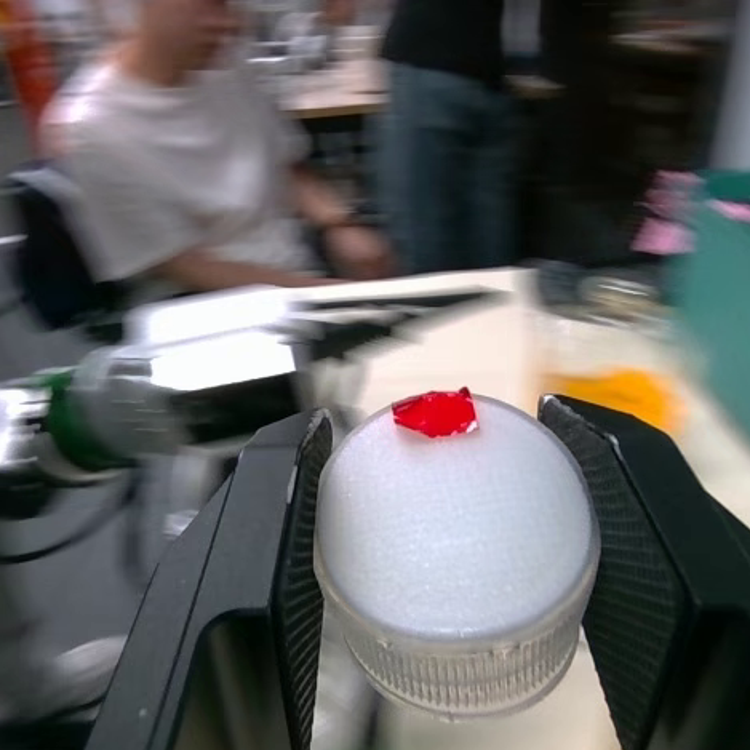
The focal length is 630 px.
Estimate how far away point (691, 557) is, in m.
0.061
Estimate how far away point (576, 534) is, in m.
0.076
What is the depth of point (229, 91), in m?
0.919
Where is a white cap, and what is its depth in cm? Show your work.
Pixel: (458, 558)
Edges: (321, 578), (598, 540)
Apparent size = √((598 − 321)² + (578 − 540)²) = 280 px
True size ≈ 3.4 cm
Distance = focal length × true size / apparent size = 630 × 3.4 / 280 = 7.7 cm
